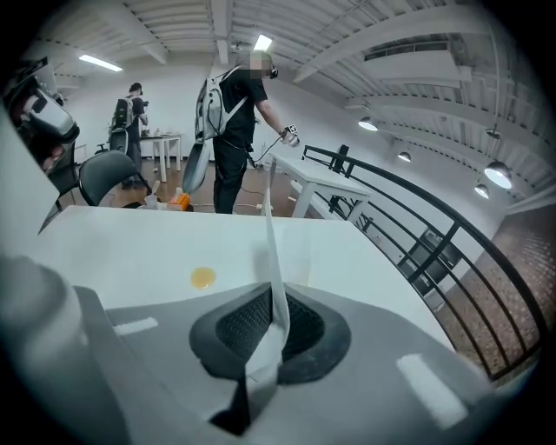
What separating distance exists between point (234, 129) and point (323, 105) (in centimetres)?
354.5

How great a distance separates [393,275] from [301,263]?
0.142m

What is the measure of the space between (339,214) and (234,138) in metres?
1.661

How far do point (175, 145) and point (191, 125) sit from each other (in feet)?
2.225

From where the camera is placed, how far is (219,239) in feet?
0.427

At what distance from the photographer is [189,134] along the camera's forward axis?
258.6 centimetres

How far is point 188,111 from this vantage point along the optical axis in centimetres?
226.1

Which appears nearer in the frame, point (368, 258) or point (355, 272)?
point (355, 272)

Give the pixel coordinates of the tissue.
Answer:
[272,235]

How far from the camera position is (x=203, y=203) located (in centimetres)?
145.6

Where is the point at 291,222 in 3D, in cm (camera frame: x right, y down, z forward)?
(2.1, 0.7, 19.2)

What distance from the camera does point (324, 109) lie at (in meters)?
2.870

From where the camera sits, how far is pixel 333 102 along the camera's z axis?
277.8cm

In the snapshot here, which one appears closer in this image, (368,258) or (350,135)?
(368,258)

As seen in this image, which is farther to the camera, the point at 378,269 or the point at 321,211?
the point at 321,211

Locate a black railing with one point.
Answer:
[446,239]

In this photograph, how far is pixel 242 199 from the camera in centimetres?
181.1

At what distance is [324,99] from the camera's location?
8.882 ft

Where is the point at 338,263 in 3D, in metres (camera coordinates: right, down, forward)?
(0.072, 0.054, 0.142)
